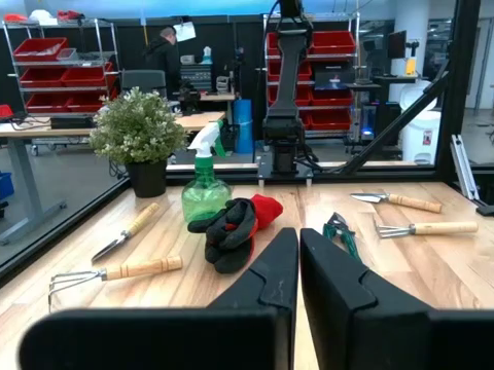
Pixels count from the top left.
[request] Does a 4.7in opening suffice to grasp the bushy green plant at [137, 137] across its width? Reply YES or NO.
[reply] NO
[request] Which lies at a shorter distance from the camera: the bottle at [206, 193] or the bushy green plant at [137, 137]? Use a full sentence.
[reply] For the bottle at [206, 193] versus the bushy green plant at [137, 137], closer to the camera is the bottle.
